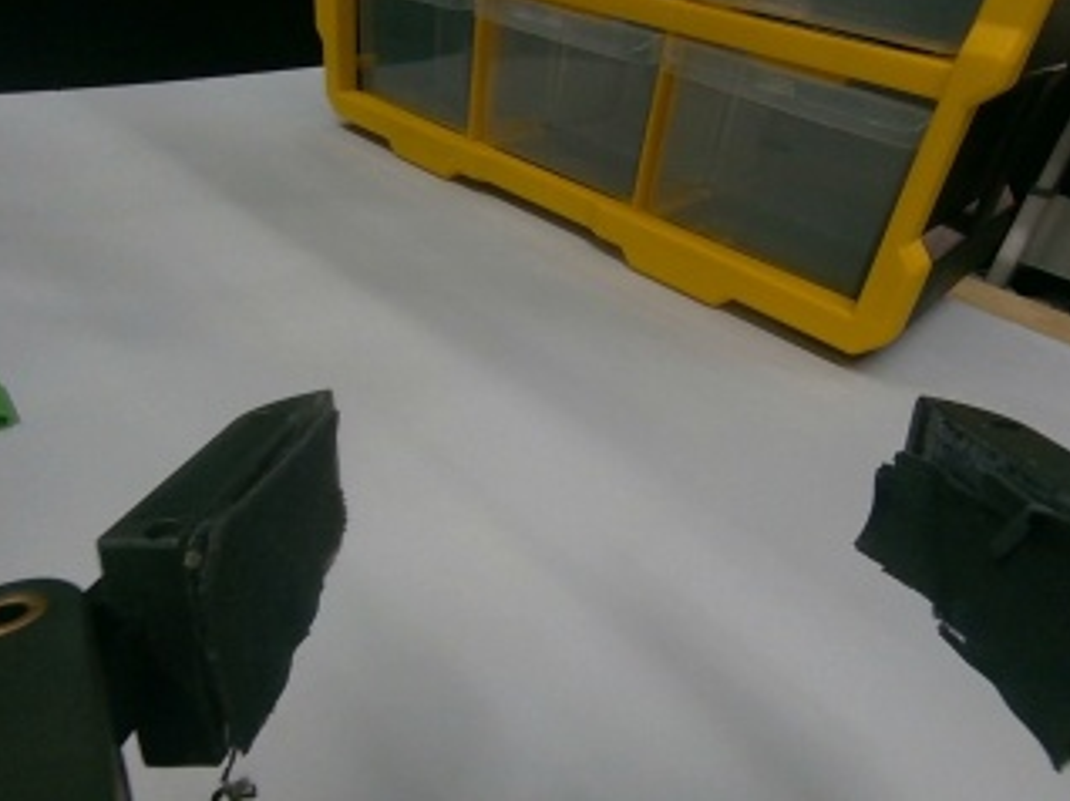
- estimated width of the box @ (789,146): 0.11 m
